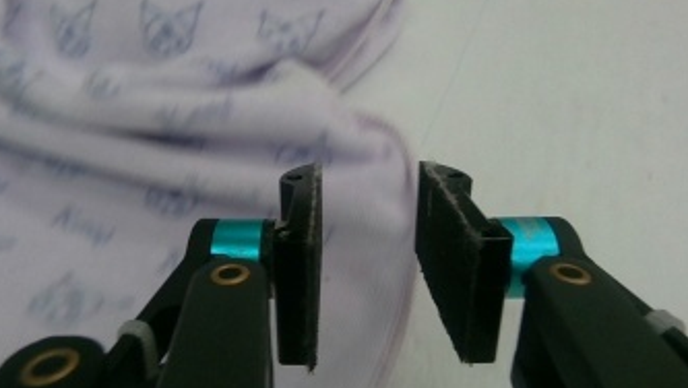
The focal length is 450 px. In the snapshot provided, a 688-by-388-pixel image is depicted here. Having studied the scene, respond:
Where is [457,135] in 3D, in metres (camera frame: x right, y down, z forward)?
(0.052, -0.027, 0.208)

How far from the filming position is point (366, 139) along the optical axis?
0.18 meters

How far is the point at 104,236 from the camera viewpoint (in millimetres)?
163

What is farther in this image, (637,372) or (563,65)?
(563,65)

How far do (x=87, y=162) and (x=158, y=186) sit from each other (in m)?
0.03

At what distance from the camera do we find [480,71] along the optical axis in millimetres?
233

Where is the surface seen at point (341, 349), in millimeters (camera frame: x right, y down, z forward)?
(-1, 53, 152)

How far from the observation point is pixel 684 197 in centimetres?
19.4

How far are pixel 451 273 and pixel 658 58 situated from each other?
235 mm

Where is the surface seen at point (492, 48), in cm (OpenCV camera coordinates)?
(8.0, -7.9, 24.4)

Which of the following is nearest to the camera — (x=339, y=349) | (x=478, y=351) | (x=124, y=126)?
(x=478, y=351)

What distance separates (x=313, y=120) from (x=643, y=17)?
0.22m

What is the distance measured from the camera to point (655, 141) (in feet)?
0.69

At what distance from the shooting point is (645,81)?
0.23 m

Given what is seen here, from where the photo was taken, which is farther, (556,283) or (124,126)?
(124,126)

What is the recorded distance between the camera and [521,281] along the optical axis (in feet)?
0.24

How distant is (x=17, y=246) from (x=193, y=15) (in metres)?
0.12

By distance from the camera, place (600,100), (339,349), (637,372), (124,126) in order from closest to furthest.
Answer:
(637,372) < (339,349) < (124,126) < (600,100)

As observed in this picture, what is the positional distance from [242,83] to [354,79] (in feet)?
0.21

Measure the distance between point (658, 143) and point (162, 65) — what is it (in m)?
0.22

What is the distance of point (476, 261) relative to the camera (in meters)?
0.07

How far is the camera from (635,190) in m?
0.20

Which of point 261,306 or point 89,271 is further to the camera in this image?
point 89,271
